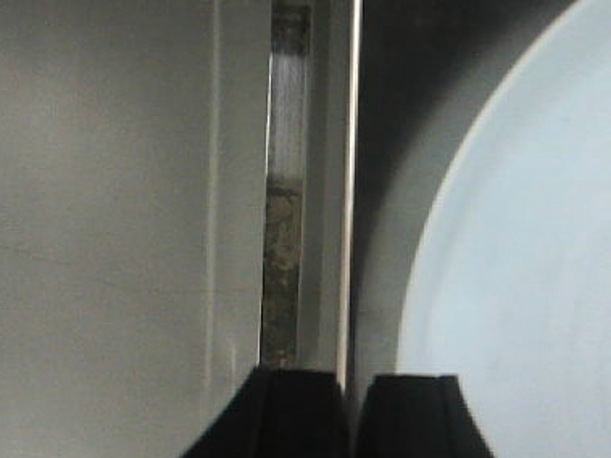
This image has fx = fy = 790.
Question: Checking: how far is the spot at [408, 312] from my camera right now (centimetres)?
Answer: approximately 16.2 centimetres

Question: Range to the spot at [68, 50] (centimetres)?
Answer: approximately 90.3 centimetres

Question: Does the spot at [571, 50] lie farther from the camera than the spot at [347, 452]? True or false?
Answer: true

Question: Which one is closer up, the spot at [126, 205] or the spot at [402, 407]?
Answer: the spot at [402, 407]

